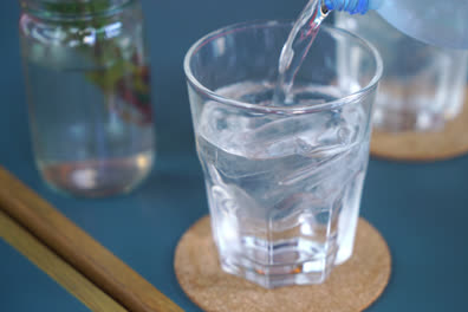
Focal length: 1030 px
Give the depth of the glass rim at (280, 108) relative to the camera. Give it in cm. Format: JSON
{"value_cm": 41.4}
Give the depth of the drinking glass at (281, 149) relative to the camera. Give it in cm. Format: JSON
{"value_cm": 43.8}
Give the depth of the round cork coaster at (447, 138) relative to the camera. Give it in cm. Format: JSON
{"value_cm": 58.3}
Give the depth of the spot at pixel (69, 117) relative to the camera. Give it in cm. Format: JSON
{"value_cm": 54.0}
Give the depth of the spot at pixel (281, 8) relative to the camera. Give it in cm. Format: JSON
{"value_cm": 68.9}
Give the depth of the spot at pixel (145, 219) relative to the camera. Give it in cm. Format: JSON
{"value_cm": 53.0}
